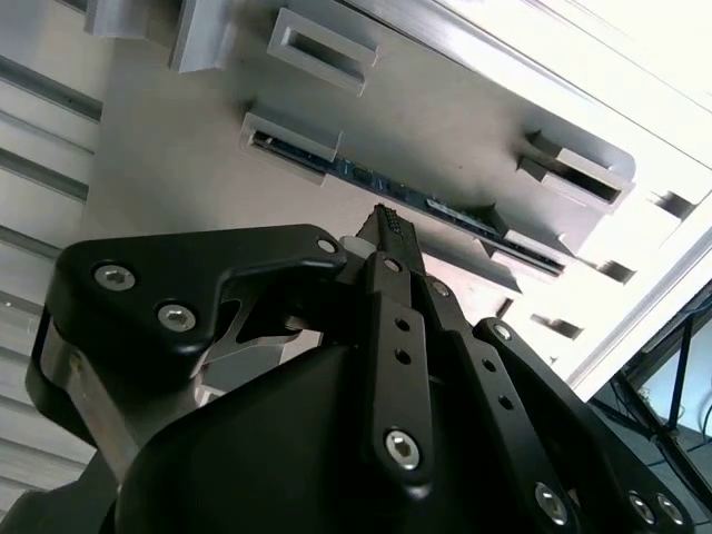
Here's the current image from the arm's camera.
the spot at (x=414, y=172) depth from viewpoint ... 19.0 cm
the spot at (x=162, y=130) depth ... 18.3 cm
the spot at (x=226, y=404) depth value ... 6.9 cm
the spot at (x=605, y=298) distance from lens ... 22.6 cm
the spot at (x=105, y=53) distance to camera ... 17.5 cm
